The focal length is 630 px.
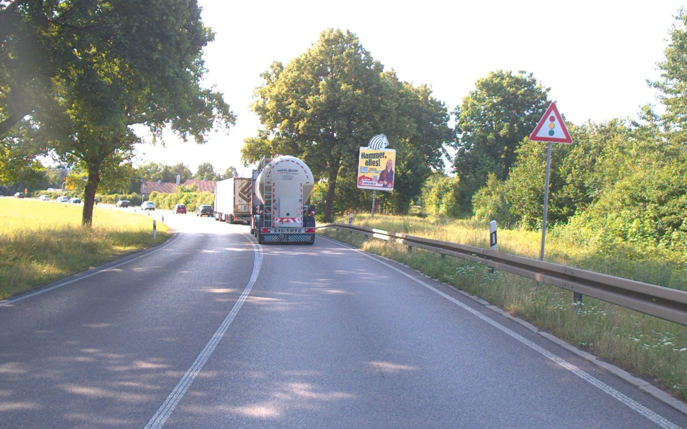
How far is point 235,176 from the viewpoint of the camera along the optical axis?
182ft

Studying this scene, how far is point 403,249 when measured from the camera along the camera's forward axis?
20.7m

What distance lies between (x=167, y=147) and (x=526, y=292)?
125ft

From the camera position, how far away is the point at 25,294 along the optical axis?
39.5ft

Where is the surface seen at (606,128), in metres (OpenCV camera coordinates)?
(14.92, -4.65, 35.86)

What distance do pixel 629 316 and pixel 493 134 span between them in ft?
204

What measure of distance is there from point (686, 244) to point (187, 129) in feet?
81.7

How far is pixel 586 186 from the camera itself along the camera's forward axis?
31.9m

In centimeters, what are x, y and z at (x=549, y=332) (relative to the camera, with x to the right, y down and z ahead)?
(259, 141, 796)

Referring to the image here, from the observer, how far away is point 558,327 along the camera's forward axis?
804cm

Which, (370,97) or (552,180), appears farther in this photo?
(370,97)

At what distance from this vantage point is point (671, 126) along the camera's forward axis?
26.3m

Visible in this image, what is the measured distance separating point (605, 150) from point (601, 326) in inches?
1024

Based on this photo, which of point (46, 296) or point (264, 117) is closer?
point (46, 296)

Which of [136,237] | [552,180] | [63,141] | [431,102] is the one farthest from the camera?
[431,102]

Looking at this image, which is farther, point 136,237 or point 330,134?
point 330,134

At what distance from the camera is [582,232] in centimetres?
2523

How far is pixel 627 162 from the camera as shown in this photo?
26758 mm

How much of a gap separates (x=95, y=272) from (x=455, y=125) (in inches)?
2451

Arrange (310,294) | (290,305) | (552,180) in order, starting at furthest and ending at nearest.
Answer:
1. (552,180)
2. (310,294)
3. (290,305)

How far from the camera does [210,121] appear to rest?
141 ft

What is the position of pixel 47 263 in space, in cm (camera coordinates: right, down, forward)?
(-776, 123, 1668)

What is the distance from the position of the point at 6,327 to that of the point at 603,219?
20.7 metres
